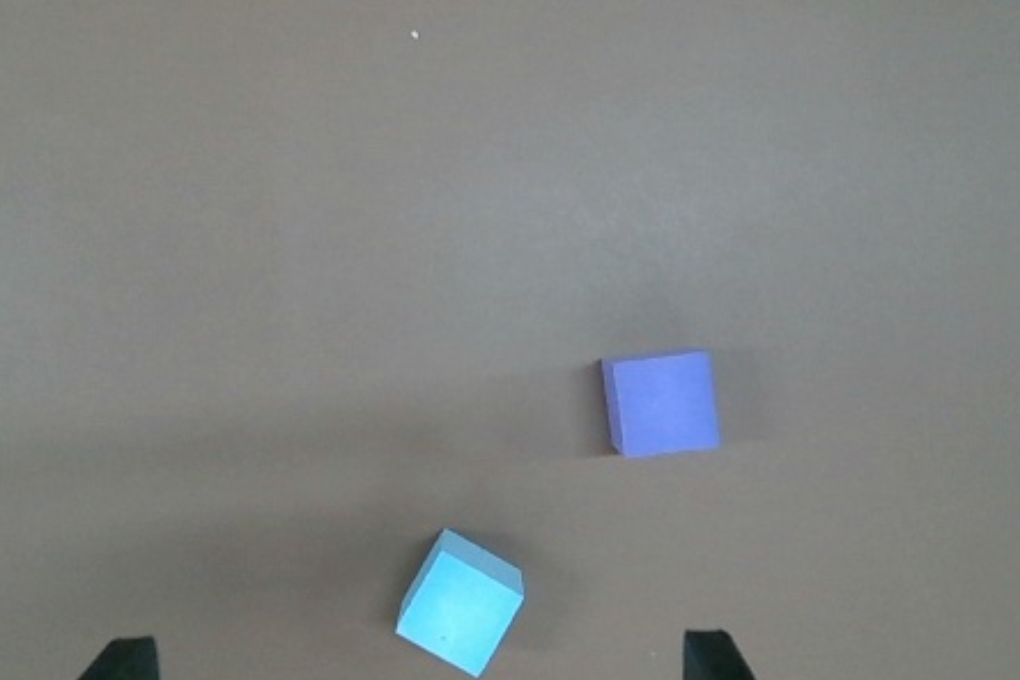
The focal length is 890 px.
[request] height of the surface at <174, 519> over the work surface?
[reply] 0.0 cm
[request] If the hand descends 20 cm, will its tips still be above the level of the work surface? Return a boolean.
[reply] true
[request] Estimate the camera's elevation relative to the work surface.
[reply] 60.4 cm
